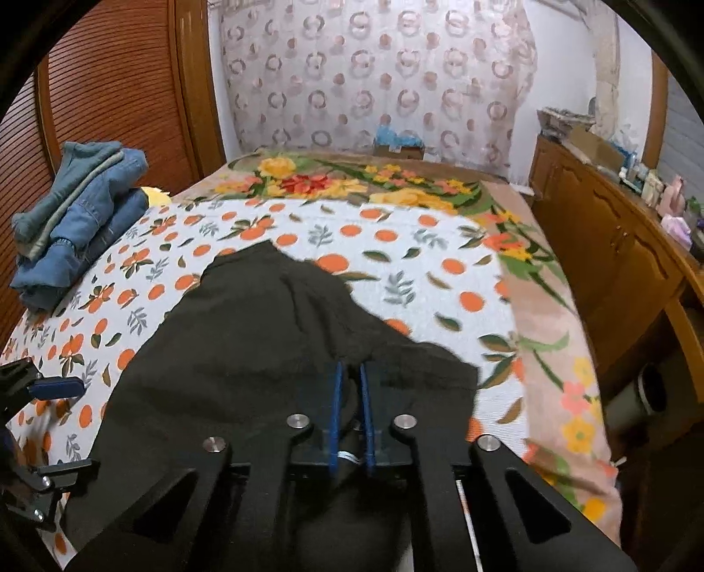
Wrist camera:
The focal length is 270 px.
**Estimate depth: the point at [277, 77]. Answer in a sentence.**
From the lens, the point at [277, 77] is about 1447 millimeters away.

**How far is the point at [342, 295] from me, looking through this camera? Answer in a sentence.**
The point at [342, 295] has a depth from the camera of 177 millimeters.

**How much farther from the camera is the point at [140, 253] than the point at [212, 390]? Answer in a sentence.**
The additional distance from the camera to the point at [140, 253], beyond the point at [212, 390], is 125 millimeters.

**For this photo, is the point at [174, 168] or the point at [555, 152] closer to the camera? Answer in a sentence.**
Between the point at [174, 168] and the point at [555, 152], the one more in the foreground is the point at [174, 168].

